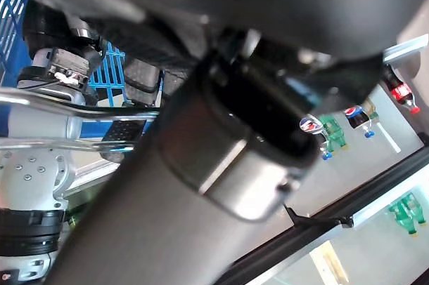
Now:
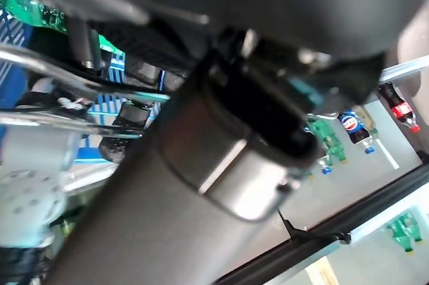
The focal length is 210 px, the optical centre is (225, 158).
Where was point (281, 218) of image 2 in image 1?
[284, 207]
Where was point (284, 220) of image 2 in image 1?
[287, 208]
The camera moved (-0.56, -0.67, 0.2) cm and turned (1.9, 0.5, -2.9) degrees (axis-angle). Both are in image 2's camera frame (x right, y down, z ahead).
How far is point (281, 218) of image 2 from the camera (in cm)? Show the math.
Same point in image 1: (284, 207)
Lens distortion: small
Without the rotation = (284, 207) rotated by (-1.9, -0.5, 2.9) degrees = (280, 217)
Shift in x = 280 - 281 = -1 px, too small to triangulate
Estimated depth ~ 78.0 cm
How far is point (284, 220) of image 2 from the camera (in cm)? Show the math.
Same point in image 1: (287, 208)
Lens distortion: small
Without the rotation = (287, 208) rotated by (-1.9, -0.5, 2.9) degrees = (283, 218)
Shift in y = 218 - 220 = -2 px, too small to triangulate
Estimated depth ~ 77.5 cm
